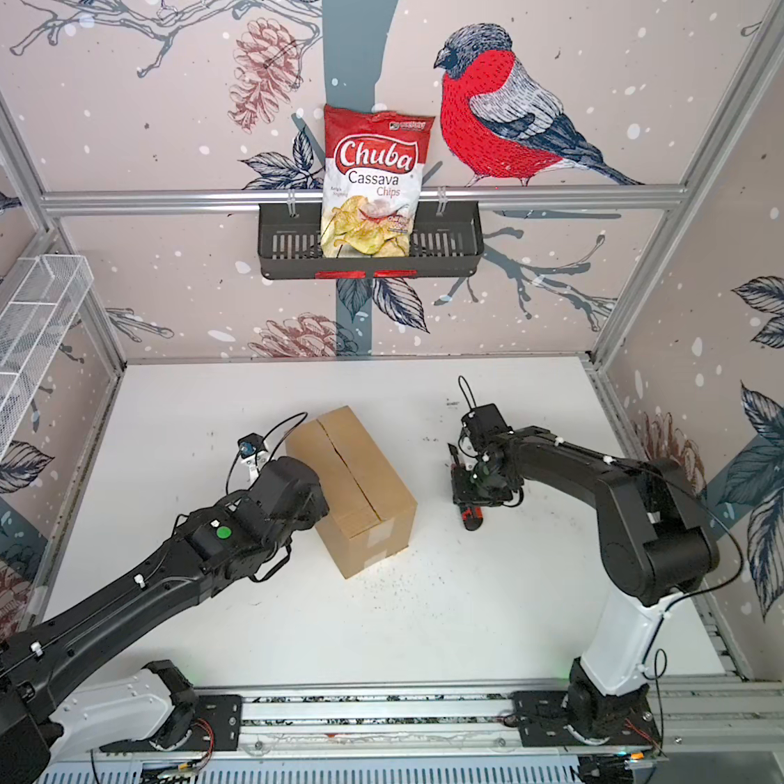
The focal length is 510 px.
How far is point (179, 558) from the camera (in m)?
0.52
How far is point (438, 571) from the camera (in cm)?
89.9
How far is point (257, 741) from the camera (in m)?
0.73
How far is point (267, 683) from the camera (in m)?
0.82
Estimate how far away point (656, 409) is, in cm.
106.6
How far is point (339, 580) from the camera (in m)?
0.89
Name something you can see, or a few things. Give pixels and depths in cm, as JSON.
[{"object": "Chuba cassava chips bag", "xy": [359, 223], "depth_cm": 89.0}, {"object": "aluminium base rail", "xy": [383, 723], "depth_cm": 75.6}]
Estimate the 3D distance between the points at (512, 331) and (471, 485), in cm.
51.2
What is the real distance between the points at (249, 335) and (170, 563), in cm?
79.8
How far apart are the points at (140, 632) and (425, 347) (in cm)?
94.8
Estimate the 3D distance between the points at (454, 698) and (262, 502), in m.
0.47
